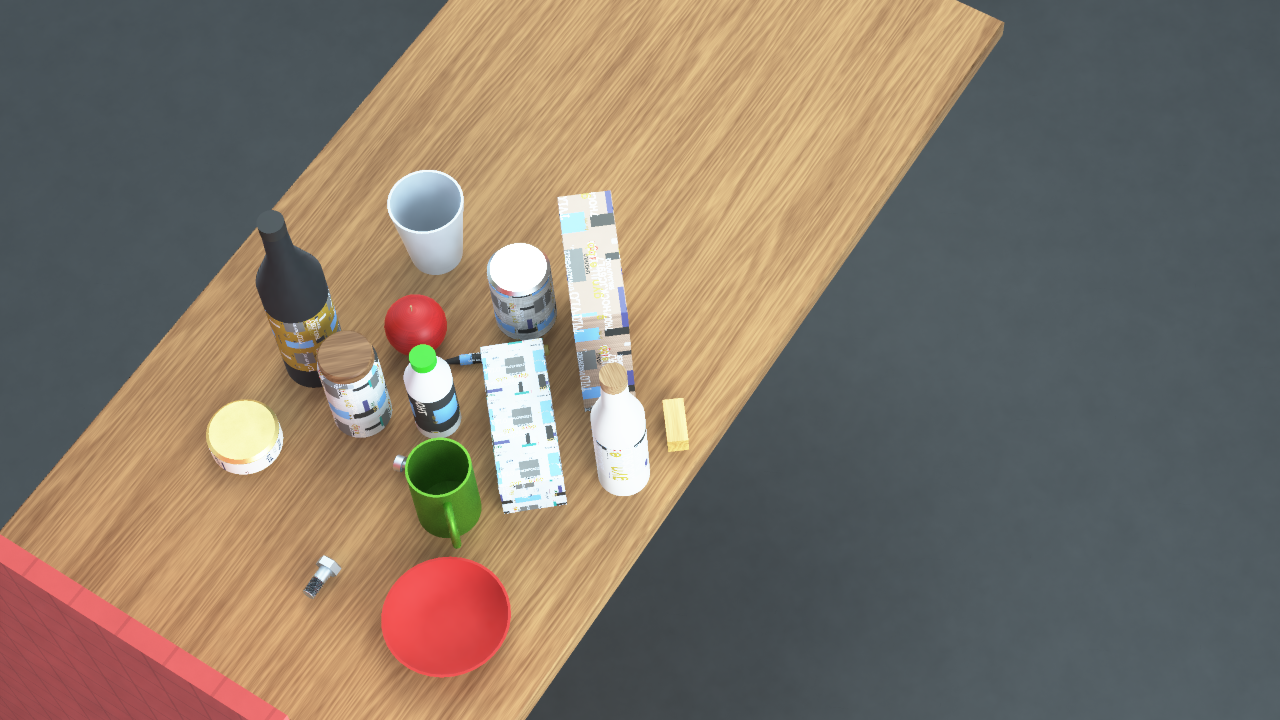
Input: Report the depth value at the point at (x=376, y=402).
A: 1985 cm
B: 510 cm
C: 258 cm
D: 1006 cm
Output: C
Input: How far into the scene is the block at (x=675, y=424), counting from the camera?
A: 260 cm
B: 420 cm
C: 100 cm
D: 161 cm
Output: A
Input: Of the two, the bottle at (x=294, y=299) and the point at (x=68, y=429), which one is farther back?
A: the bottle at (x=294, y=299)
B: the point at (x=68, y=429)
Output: B
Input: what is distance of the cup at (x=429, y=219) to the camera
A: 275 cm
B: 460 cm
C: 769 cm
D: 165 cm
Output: A
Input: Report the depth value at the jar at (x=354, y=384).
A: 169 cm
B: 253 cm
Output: B
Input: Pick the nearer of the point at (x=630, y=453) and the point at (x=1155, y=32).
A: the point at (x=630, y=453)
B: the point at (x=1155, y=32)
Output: A
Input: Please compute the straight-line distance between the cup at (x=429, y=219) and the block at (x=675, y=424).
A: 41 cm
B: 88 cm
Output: A
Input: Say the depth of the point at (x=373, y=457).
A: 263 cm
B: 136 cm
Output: A
